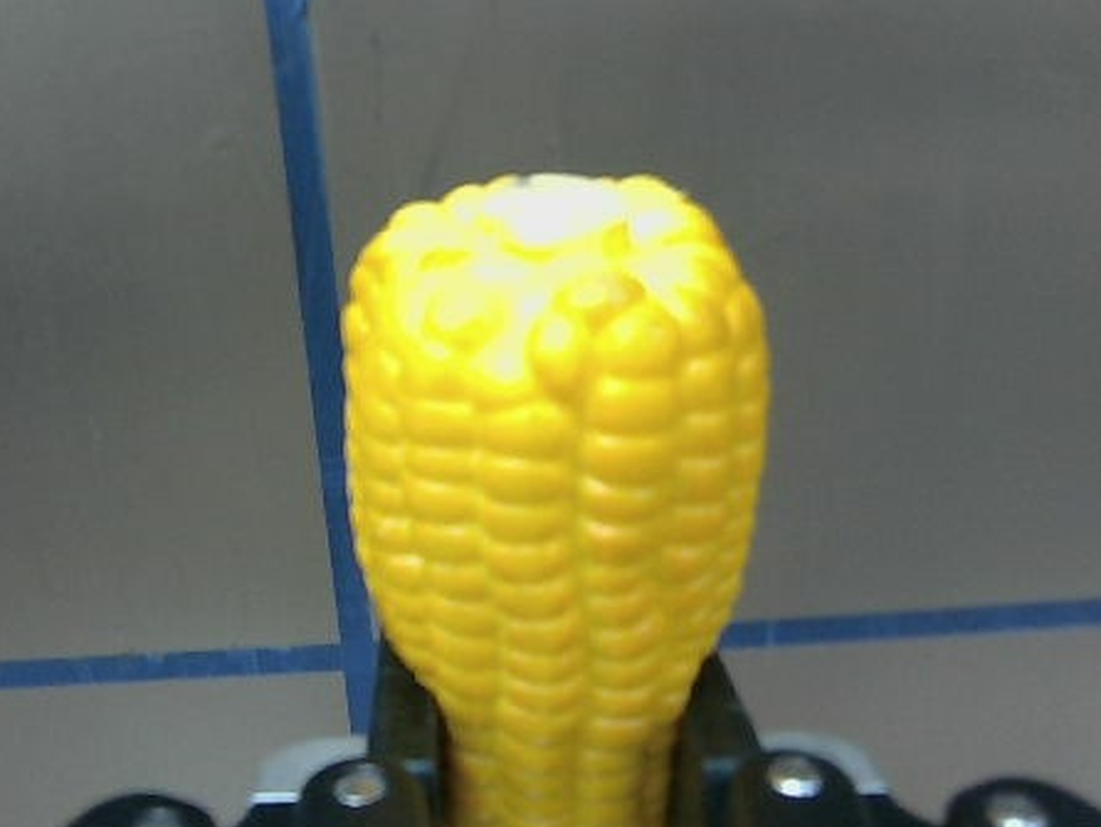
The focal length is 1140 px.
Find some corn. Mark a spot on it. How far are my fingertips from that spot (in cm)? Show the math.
Where the fingertips would meet: at (539, 685), depth ≈ 16.0 cm
Corn: at (556, 356), depth ≈ 10.9 cm
Ahead = object depth - fingertip depth = 10.9 - 16.0 = -5.1 cm
Right of the fingertips ≈ -0.2 cm
Down from the fingertips ≈ -5.0 cm
Distance = √(ahead² + right² + down²) = √((-5.1)² + (-0.2)² + (-5.0)²) = 7.1 cm
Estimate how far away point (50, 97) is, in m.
0.276
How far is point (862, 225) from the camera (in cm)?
28.4
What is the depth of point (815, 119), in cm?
27.5
